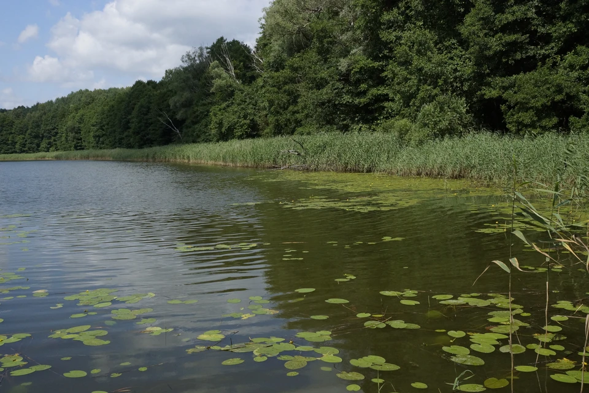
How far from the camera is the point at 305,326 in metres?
4.03

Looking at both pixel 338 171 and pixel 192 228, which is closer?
pixel 192 228

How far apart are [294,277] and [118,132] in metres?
69.6

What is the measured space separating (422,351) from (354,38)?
103 feet

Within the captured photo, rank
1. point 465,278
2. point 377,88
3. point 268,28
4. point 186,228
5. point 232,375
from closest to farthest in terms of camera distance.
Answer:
point 232,375, point 465,278, point 186,228, point 377,88, point 268,28

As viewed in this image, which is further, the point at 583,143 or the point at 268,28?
the point at 268,28

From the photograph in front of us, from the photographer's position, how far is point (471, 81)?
24.3m

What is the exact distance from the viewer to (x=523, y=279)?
5.17 meters

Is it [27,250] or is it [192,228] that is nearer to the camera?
[27,250]

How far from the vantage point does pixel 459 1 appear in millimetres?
26266

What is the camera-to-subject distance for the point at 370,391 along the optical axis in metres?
2.96

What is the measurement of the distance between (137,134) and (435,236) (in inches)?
2441

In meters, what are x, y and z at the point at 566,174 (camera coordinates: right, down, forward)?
(5.80, -0.46, 10.21)

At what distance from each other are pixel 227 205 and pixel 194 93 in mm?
45547

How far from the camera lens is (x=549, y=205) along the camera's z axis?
964cm

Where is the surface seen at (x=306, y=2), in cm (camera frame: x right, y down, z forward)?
(95, -1541, 3812)

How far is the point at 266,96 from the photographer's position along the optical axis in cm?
4009

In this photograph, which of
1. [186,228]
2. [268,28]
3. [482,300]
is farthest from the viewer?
[268,28]

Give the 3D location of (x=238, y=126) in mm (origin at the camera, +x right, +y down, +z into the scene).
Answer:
(-5401, -6833, 46594)

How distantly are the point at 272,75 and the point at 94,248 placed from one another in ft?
114

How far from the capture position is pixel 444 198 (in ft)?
39.1

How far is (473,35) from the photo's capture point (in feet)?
78.2

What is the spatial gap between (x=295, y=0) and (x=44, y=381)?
38.9 m
